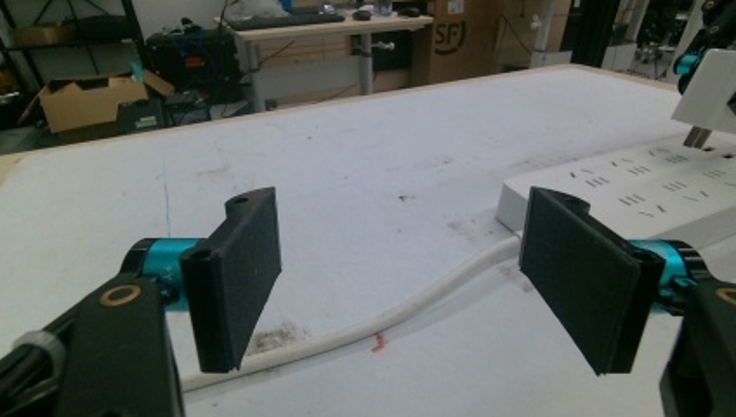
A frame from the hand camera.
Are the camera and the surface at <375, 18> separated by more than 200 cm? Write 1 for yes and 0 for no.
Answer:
0
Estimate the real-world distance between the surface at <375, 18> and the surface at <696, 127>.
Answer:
About 148 cm
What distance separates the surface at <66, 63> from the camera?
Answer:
About 251 cm
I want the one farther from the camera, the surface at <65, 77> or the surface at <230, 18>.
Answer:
The surface at <65, 77>
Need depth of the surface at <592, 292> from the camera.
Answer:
About 8 cm
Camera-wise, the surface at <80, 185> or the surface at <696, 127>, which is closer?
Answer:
The surface at <696, 127>
